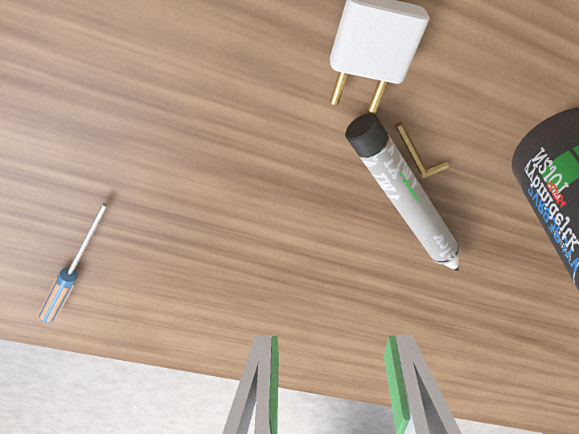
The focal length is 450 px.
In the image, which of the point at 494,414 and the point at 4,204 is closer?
the point at 4,204

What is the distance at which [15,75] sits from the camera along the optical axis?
0.21m

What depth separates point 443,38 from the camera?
201 millimetres

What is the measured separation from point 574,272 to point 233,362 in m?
0.29

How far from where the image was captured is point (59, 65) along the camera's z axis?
21.0cm

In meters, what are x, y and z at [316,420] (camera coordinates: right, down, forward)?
(0.139, 1.050, 2.326)

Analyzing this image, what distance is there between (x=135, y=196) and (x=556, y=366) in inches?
15.52

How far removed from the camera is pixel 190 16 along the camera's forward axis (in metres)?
0.19

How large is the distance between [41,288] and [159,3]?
0.774 feet

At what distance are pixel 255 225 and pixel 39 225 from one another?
13.5 centimetres

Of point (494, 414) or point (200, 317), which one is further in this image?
point (494, 414)

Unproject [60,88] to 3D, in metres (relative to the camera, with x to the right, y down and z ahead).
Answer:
(-0.110, -0.062, 0.218)

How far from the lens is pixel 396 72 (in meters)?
0.20

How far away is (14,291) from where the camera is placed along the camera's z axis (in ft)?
1.09

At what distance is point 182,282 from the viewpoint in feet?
1.06

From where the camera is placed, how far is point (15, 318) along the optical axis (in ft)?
1.17

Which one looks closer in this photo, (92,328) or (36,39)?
(36,39)
